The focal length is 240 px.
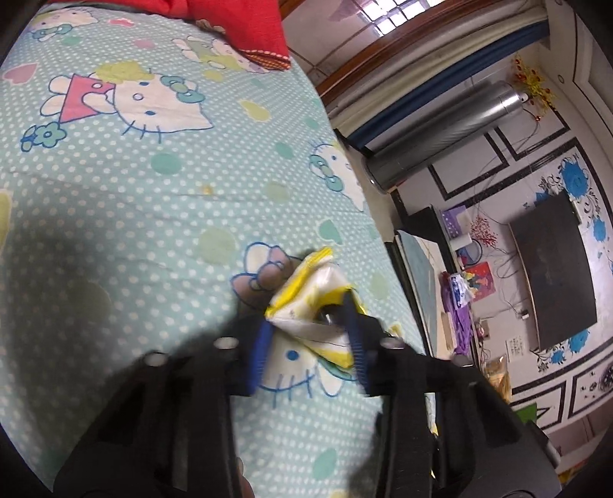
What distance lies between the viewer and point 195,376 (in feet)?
0.20

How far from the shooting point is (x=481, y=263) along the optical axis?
67.16 inches

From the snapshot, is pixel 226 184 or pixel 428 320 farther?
pixel 428 320

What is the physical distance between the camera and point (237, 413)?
0.08 m

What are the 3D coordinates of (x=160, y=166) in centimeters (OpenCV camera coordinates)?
(-7.6, -4.0, 10.1)

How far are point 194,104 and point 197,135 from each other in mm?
35

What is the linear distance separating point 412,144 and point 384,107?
505mm

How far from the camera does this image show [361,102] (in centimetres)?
157.5

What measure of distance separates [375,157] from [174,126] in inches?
91.26

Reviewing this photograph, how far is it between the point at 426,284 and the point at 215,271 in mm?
865

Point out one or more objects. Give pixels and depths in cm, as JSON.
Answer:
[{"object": "yellow wrapper", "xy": [312, 307], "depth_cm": 11.7}, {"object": "bed", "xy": [134, 199], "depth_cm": 8.5}]

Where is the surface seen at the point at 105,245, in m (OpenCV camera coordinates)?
(-0.080, 0.001, 0.069)

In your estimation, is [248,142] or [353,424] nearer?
[353,424]

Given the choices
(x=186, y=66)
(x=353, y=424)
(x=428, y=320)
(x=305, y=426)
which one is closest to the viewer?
(x=305, y=426)

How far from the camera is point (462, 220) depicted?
6.071 ft

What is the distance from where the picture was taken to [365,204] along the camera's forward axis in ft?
0.86

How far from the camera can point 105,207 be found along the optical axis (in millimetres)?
73

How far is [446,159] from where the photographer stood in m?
1.98
